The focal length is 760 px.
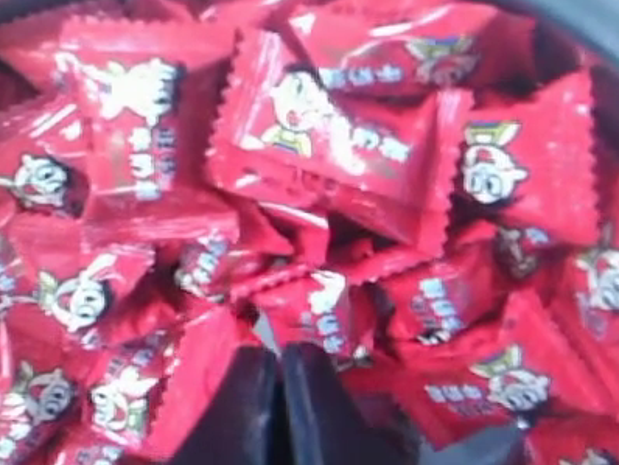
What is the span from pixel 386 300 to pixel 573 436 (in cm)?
4.5

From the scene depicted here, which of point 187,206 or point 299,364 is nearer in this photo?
point 299,364

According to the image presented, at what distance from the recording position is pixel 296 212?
5.55 inches

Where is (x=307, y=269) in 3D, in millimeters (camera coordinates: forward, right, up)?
(151, 0, -7)

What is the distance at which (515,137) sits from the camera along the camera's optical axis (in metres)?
0.13

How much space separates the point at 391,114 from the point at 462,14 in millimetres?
21

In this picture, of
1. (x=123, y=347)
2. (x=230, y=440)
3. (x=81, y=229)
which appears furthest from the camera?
(x=123, y=347)

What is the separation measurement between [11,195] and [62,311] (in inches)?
1.06

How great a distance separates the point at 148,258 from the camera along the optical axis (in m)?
0.16

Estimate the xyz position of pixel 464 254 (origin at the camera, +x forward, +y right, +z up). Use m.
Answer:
(0.143, 0.028, -0.004)

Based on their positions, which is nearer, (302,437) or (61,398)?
(302,437)

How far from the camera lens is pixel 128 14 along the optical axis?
140mm

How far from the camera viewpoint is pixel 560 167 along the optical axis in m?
0.12

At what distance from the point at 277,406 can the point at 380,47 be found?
0.201ft

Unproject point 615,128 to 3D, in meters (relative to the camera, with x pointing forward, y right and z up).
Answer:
(0.131, 0.051, 0.018)

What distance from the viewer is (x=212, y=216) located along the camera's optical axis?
0.14 metres

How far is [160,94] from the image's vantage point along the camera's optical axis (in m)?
0.13

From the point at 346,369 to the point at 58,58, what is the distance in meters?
0.09

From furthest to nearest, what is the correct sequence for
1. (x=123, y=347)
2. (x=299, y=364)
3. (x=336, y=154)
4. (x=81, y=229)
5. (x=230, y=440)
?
(x=123, y=347)
(x=81, y=229)
(x=336, y=154)
(x=299, y=364)
(x=230, y=440)

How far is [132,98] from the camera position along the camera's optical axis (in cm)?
13.4

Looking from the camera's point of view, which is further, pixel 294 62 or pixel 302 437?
pixel 294 62

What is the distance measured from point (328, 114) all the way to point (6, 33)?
6.8 cm

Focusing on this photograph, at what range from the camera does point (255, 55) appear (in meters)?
0.14
